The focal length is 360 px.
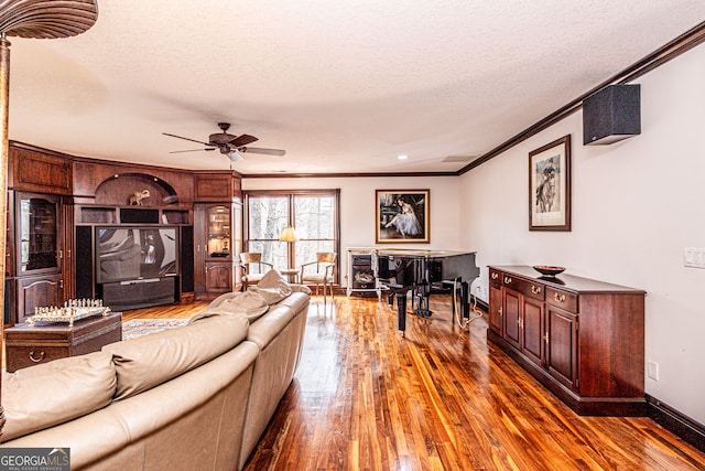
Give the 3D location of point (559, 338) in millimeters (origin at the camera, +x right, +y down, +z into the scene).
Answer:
(1629, 808, 2840)

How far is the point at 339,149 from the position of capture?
17.4 feet

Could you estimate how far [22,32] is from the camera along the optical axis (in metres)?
1.19

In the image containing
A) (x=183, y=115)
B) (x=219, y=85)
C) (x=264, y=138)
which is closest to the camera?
(x=219, y=85)

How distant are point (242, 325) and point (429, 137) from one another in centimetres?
362

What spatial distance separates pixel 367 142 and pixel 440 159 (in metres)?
1.76

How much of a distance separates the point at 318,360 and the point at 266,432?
1.34m

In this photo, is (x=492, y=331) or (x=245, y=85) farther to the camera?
(x=492, y=331)

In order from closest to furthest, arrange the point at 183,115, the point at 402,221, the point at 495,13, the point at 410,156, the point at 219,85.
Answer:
the point at 495,13 → the point at 219,85 → the point at 183,115 → the point at 410,156 → the point at 402,221

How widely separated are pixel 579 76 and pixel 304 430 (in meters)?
3.35

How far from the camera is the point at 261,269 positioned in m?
7.46

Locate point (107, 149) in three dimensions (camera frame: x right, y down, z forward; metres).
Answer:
(-3.53, -1.24, 5.19)

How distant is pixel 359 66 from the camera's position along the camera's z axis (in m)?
2.64

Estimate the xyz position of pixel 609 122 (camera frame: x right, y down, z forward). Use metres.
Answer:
(1.93, -0.84, 2.71)

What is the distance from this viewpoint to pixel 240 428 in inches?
74.4

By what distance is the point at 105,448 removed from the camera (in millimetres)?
1037

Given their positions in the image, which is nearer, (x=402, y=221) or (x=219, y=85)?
(x=219, y=85)

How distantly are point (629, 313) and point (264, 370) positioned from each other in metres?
2.57

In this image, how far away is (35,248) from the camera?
5195mm

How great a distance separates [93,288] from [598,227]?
22.6 ft

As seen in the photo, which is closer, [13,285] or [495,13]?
[495,13]

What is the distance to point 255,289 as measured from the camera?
2.73 metres

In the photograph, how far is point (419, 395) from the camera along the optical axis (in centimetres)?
286
